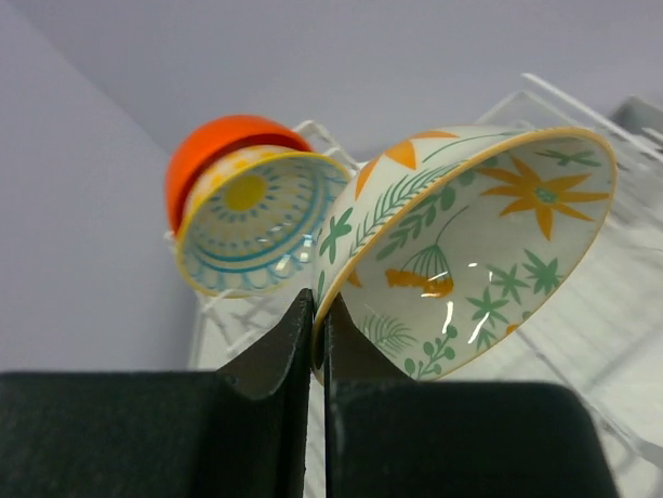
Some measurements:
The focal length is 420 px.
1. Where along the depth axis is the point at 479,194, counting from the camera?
17.6 cm
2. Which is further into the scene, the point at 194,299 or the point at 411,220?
The point at 194,299
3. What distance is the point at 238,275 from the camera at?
30.4 cm
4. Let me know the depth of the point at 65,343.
45.0 cm
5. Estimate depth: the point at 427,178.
11.1 cm
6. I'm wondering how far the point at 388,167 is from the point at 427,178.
2.2 cm
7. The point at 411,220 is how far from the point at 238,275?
16.0 cm
